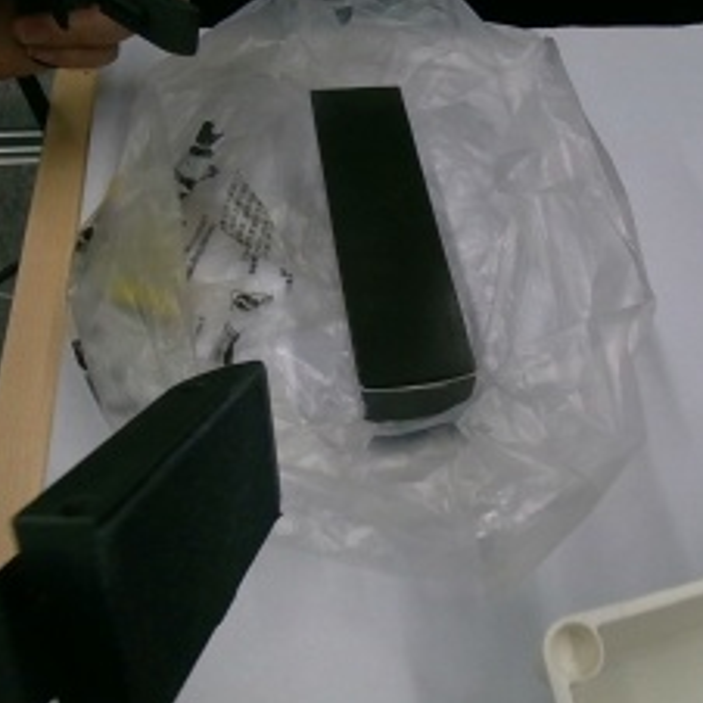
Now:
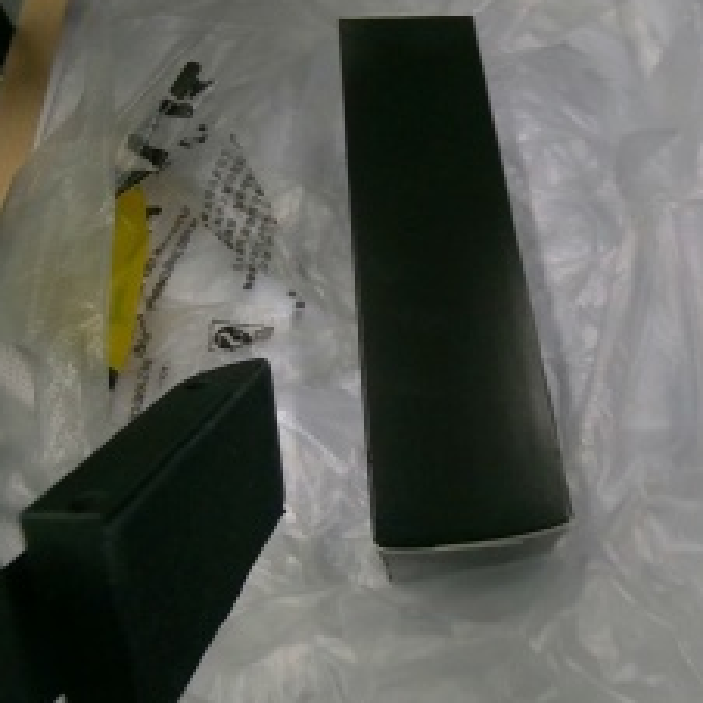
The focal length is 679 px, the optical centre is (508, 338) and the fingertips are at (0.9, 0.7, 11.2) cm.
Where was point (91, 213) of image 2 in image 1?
[165, 211]
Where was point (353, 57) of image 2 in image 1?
[321, 116]
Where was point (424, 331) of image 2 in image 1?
[382, 272]
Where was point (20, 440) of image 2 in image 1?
[124, 364]
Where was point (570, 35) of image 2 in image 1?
[466, 96]
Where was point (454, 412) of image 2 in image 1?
[404, 316]
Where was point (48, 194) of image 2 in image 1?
[134, 201]
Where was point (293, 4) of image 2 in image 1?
[278, 81]
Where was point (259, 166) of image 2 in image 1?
[256, 189]
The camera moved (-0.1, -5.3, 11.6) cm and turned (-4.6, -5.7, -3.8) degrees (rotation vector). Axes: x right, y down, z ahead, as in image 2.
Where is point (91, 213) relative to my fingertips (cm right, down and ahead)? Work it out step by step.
Same point in image 1: (165, 211)
Lens distortion: small
With the camera's turn undone = (165, 211) rotated by (4.6, 5.7, 3.8) degrees = (251, 140)
Parallax in x = 251 - 91 = 160 px
Pixels from centre = 251 - 508 = -257 px
Depth = (focal length · move right - pixels from centre · move ahead) / parallax = (679 · (-0.1) - (-257) · 11.6) / 160 = (-67.9 - (-2981.2)) / 160 = 2913.3 / 160 = 18.2 cm
Right of the camera = (x - centre x) · depth / focal length = (91 - 508) · 18.2 / 679 = -11.2 cm
Down from the camera = (y - centre y) · depth / focal length = (213 - 338) · 18.2 / 679 = -3.4 cm
From the fingertips = (right, down, depth) - fingertips = (-11.2, -3.4, 18.2) - (0.9, 0.7, 11.2) = (-12.1, -4.1, 7.0) cm
Would the fingertips close on that exact spot? no
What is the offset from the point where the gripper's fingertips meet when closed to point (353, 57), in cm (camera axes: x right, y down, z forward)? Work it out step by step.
Same point in image 1: (321, 116)
Lens distortion: small
With the camera's turn undone = (321, 116) rotated by (4.6, 5.7, 3.8) degrees = (404, 49)
Parallax in x = 404 - 353 = 51 px
Pixels from centre = 404 - 508 = -104 px
Depth = (focal length · move right - pixels from centre · move ahead) / parallax = (679 · (-0.1) - (-104) · 11.6) / 51 = (-67.9 - (-1206.4)) / 51 = 1138.5 / 51 = 22.3 cm
Right of the camera = (x - centre x) · depth / focal length = (353 - 508) · 22.3 / 679 = -5.1 cm
Down from the camera = (y - centre y) · depth / focal length = (57 - 338) · 22.3 / 679 = -9.2 cm
From the fingertips = (right, down, depth) - fingertips = (-5.1, -9.2, 22.3) - (0.9, 0.7, 11.2) = (-6.0, -9.9, 11.1) cm
Would the fingertips close on that exact spot? no
